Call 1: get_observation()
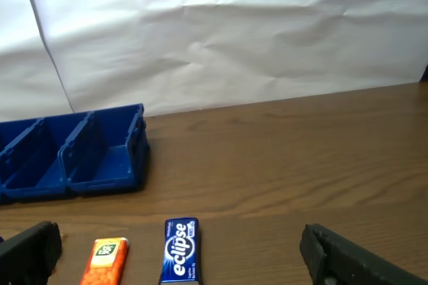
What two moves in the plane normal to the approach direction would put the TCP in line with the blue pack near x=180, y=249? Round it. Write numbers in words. Left by zero inches, then down by five inches.
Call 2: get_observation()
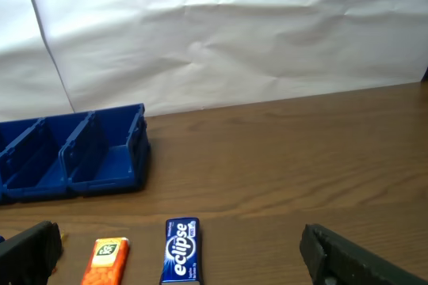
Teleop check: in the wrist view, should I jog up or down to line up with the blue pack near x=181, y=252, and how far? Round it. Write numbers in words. Down by six inches.
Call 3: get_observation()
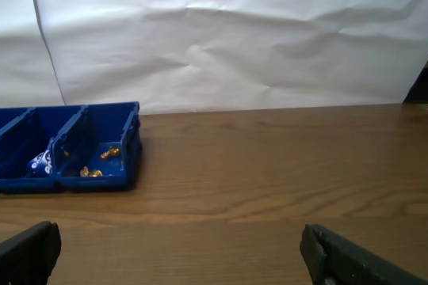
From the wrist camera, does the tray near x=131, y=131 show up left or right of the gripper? Left.
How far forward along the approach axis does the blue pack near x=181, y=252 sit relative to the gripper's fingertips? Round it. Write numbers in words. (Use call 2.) Four inches.
